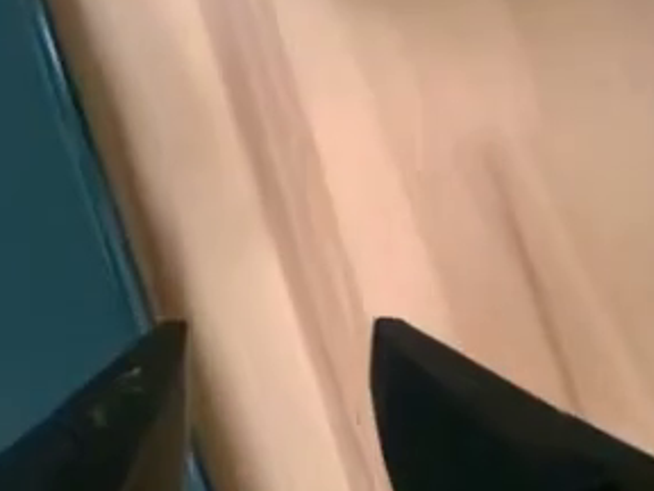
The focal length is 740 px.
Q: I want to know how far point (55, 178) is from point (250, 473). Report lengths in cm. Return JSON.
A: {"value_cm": 13.2}
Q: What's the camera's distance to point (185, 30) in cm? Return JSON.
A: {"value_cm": 26.2}
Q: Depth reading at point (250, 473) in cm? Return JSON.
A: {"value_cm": 24.8}
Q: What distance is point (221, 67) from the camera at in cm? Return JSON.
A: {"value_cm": 25.7}
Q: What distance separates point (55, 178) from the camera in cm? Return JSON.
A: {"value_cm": 27.3}
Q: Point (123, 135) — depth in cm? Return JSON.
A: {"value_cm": 26.7}
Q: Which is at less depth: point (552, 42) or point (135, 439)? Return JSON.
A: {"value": "point (135, 439)"}
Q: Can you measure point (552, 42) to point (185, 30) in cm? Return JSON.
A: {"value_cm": 12.4}
